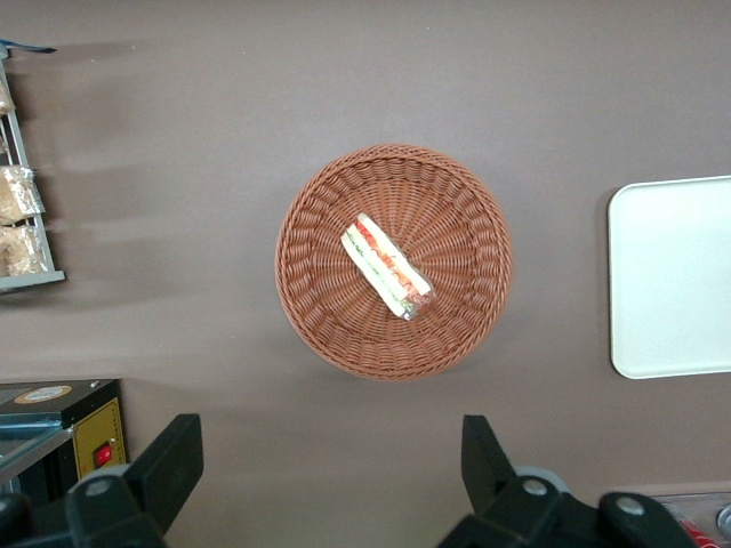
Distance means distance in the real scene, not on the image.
> Work out how far the spot at pixel (644,239) is from the spot at pixel (159,404). Reply in plain English.
Around 0.711 metres.
> How much distance separates the camera from the spot at pixel (47,214)? Reply in plain English.
About 0.604 metres from the camera.
> What depth does the camera see the spot at pixel (563,262) at? Reply in plain English.
Its depth is about 0.598 metres.
